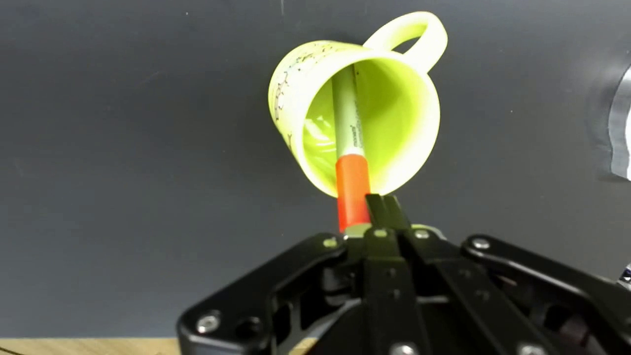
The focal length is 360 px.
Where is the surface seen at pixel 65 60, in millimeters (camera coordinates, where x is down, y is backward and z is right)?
(-74, -225, -156)

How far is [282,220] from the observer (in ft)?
1.041

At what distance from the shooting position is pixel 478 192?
37.1 centimetres

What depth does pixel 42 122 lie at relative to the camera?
0.770 ft

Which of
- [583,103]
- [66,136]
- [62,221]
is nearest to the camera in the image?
[66,136]

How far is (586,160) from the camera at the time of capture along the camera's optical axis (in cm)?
39.8

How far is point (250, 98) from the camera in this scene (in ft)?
0.873

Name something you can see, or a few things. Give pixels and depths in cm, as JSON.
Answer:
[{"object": "orange marker", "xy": [352, 182], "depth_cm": 18.1}]

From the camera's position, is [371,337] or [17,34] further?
[17,34]

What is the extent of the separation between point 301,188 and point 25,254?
21.2 cm

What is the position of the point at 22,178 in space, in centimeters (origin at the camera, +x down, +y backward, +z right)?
(-0.1, -24.5, -20.0)

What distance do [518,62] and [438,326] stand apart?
310 millimetres

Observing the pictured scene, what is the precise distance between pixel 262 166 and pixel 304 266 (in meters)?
0.192

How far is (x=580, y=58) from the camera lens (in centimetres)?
33.9

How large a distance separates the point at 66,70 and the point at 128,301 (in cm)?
18.9

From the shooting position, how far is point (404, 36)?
0.243m

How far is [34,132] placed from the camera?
0.236 m

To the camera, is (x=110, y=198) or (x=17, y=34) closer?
(x=17, y=34)
